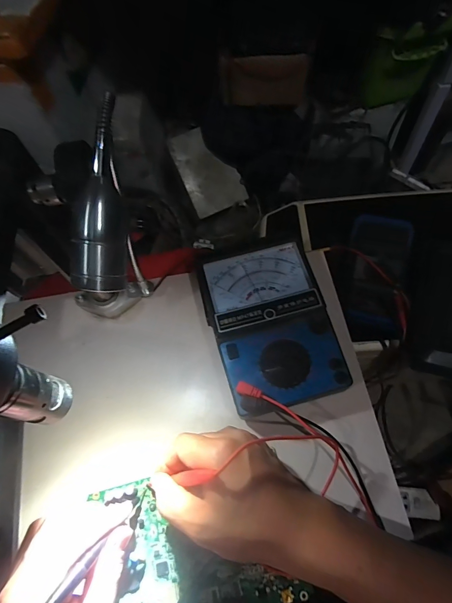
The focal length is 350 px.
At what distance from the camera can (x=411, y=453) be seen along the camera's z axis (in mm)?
710

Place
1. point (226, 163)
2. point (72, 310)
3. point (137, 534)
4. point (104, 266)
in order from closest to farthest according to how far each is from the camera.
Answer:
point (104, 266), point (137, 534), point (72, 310), point (226, 163)

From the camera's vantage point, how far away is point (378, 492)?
0.964ft

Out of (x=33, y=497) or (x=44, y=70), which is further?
(x=44, y=70)

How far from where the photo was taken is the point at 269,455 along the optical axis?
0.255 m

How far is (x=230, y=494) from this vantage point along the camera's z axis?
218 millimetres

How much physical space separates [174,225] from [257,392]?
71.2 centimetres

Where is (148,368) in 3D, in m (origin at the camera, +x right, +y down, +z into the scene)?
(-0.083, 0.073, 0.374)

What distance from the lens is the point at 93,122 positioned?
76.9 cm

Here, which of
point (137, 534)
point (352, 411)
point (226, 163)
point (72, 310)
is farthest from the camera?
point (226, 163)

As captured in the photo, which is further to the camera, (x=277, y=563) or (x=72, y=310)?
(x=72, y=310)

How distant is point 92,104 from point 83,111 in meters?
0.035

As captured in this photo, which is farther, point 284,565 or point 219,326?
point 219,326

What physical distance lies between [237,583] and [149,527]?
0.287 ft

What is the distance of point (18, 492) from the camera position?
1.040ft

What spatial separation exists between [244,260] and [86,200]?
0.201 meters

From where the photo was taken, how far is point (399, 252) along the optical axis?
1.800 ft

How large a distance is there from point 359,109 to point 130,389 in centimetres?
84.7

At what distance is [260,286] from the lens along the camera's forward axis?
35.5 cm

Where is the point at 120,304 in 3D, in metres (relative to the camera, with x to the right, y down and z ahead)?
(-0.115, 0.004, 0.384)

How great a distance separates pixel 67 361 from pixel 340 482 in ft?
0.977

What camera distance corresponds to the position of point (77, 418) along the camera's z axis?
0.360 meters

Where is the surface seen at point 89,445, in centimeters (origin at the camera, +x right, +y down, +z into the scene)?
(-13.8, 14.5, 34.7)
